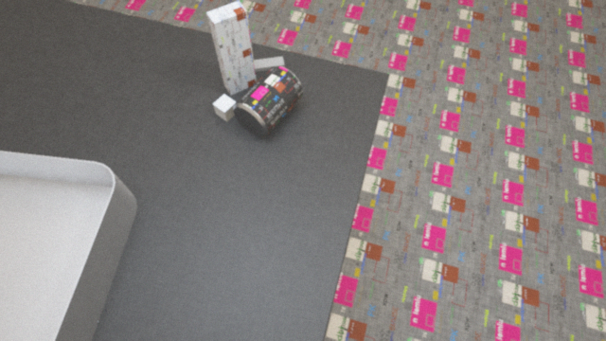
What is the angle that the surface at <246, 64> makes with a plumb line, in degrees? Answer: 0
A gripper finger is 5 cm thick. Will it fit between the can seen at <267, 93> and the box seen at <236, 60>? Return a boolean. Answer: false
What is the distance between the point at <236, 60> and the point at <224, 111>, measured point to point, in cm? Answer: 9
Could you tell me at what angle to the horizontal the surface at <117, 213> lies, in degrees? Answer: 90
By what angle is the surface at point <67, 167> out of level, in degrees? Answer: 90
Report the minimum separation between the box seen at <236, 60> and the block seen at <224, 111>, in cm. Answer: 2
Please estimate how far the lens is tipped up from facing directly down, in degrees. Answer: 28
